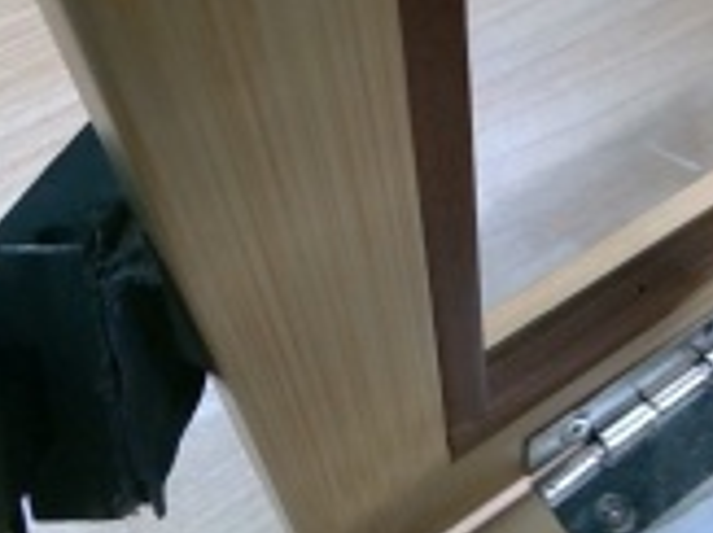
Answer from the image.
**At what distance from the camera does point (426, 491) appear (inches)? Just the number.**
4.2

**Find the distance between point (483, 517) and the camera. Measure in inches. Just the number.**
4.6

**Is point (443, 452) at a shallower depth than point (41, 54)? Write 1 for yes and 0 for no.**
1

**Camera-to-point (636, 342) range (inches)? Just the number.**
4.5

